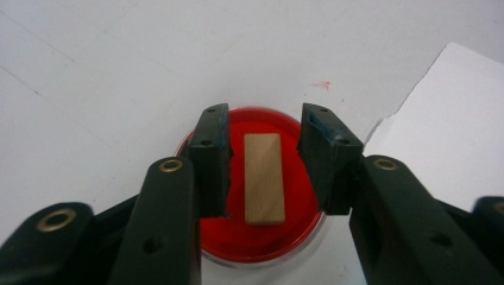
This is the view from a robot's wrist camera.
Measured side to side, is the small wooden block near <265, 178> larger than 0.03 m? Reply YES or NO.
NO

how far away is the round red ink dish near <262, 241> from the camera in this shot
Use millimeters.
115 mm

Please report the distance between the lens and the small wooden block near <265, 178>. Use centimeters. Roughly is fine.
10 cm

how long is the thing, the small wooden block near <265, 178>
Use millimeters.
36 mm

